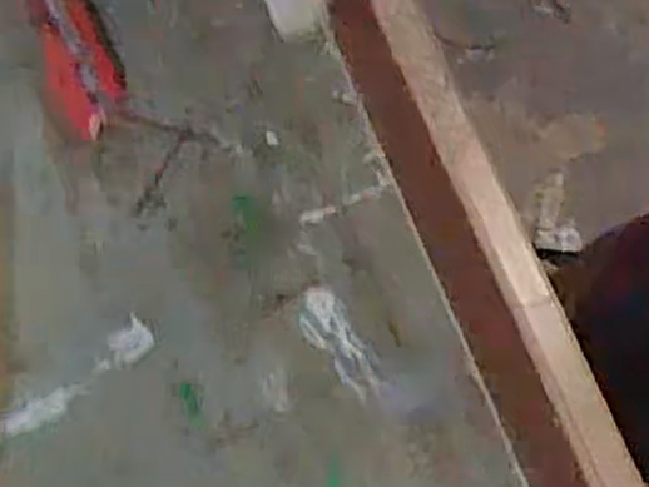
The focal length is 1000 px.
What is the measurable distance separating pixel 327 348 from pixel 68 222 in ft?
0.484

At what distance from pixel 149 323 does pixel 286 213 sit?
8.8 cm

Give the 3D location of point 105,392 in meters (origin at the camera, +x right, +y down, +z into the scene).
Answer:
(-0.107, 0.073, 0.505)

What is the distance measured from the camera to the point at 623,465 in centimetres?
43.1

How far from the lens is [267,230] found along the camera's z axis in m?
0.521

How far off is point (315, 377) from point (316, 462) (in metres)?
0.041

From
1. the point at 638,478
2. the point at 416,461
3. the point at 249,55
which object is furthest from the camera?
the point at 249,55

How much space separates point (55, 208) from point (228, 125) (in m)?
0.099

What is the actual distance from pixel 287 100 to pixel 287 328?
0.407ft

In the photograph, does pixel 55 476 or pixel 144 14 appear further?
pixel 144 14

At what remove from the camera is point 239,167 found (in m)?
0.532

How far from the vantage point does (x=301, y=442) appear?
496mm

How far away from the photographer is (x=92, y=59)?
0.554m

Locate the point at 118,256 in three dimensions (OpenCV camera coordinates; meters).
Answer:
(-0.105, 0.006, 0.522)

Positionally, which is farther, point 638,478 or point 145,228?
point 145,228

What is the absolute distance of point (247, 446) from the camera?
0.497 metres

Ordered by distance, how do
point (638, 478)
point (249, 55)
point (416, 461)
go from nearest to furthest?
point (638, 478) < point (416, 461) < point (249, 55)

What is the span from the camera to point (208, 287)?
518 mm

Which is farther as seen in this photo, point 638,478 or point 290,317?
point 290,317

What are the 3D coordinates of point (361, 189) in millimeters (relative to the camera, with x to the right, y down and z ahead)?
(19, -28, 518)

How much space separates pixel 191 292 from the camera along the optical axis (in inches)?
20.40

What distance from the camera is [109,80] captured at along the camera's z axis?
550 millimetres
